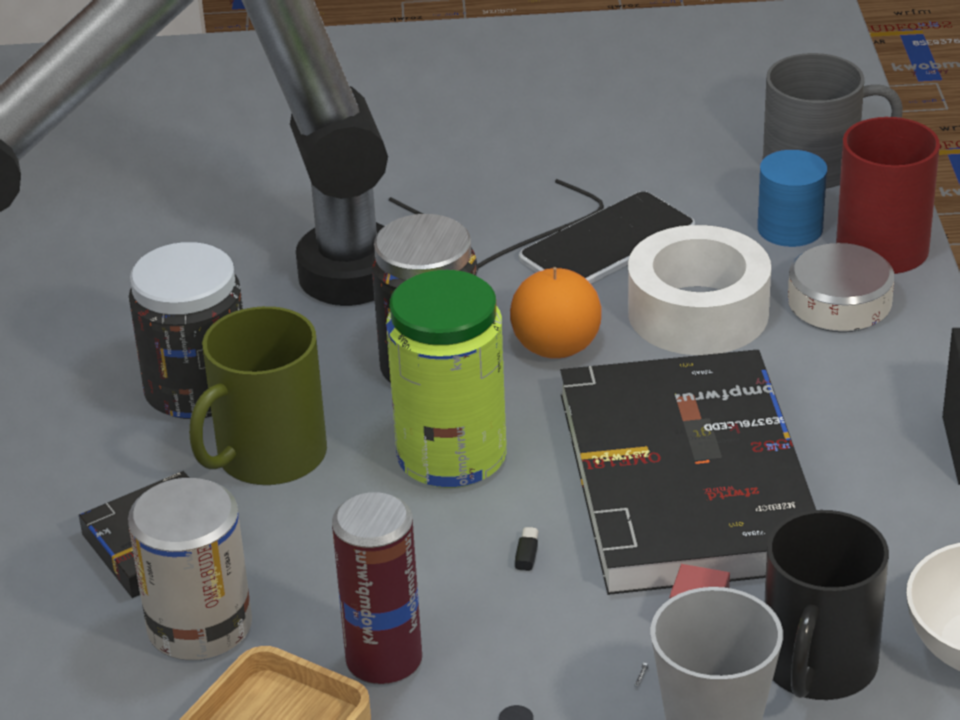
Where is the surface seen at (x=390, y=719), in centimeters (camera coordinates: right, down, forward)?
(-6.0, 24.1, 154.4)

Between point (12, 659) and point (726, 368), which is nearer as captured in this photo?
point (12, 659)

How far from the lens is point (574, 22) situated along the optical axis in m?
2.294

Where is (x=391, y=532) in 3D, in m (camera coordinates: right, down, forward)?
(-0.057, 0.112, 1.492)

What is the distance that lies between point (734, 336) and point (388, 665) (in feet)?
1.494

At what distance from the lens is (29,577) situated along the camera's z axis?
1.670 meters

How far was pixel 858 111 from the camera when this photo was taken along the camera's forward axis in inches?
79.22

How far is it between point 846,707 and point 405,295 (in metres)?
0.431

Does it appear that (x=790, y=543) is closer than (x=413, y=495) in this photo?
Yes

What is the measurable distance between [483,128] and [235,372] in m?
0.543

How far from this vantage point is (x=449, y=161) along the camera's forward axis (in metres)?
2.097

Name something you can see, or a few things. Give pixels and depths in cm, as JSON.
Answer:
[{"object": "mug", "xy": [817, 106], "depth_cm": 198.6}, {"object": "can", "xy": [191, 568], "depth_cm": 153.9}]

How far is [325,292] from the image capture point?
191.5 centimetres

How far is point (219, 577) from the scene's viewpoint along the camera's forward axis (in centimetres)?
155.4

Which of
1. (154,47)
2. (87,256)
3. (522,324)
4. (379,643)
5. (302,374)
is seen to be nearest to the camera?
(379,643)

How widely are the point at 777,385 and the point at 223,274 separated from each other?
443 millimetres

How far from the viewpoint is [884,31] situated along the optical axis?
161.30 inches

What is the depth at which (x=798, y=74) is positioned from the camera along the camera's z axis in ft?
6.756
